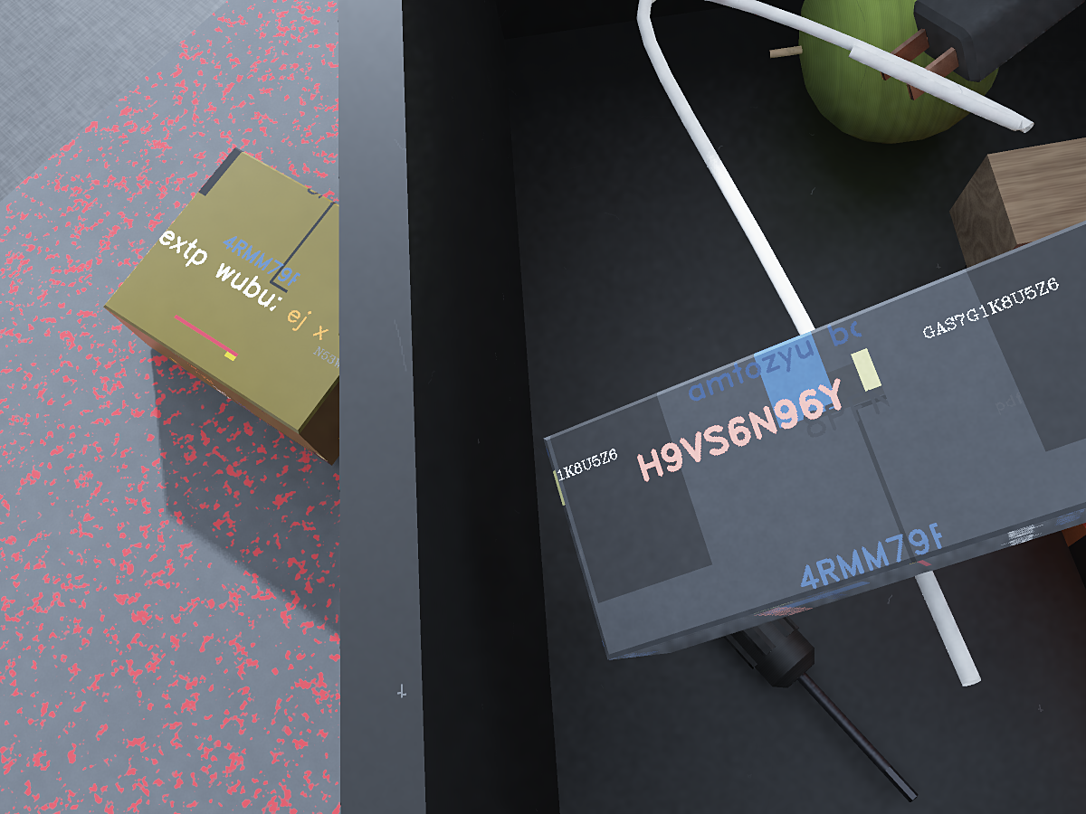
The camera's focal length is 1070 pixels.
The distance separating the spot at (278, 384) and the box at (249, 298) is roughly 3.3 centimetres.
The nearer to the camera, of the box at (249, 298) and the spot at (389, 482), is the spot at (389, 482).
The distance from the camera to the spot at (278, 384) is 33.1 centimetres.
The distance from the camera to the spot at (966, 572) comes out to 31.5 centimetres.
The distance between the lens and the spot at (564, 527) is 33.5 centimetres.
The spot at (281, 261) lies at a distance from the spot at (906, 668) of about 22.9 centimetres.
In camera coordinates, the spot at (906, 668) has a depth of 30.8 centimetres.
